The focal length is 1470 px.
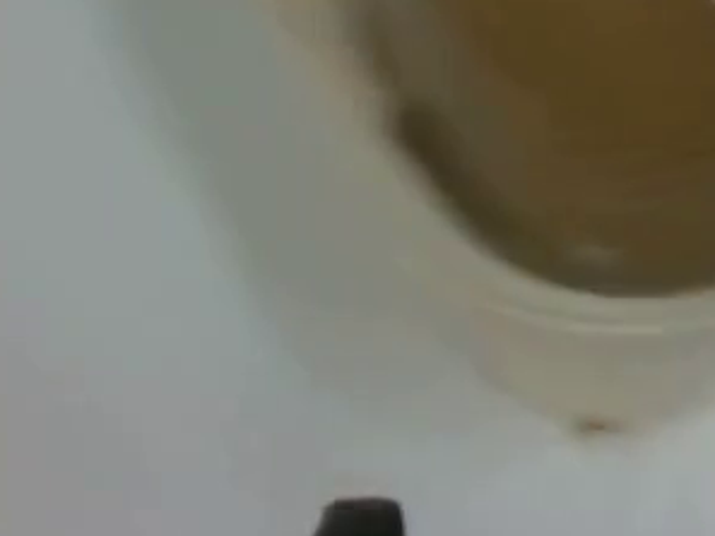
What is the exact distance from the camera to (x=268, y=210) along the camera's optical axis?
51.4 cm

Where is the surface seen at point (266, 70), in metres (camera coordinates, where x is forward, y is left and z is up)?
(0.542, 0.034, 0.073)

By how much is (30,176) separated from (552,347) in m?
0.243

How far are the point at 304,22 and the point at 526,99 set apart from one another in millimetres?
68

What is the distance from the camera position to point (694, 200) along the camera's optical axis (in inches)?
13.31

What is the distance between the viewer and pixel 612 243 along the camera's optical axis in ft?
1.128

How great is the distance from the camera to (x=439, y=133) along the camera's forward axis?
0.366m

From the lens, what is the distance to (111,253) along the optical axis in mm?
518

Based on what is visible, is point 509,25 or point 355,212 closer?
point 509,25

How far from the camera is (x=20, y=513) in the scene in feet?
1.575

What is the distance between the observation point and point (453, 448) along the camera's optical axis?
46.0 cm

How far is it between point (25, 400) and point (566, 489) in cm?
18.1

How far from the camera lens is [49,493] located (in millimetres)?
481

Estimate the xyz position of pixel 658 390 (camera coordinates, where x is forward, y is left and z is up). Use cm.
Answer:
(41.9, -8.6, -3.5)

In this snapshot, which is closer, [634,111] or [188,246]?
[634,111]

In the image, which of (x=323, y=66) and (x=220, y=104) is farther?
(x=220, y=104)

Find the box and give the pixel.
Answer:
[456, 282]

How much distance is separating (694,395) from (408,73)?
0.139 metres
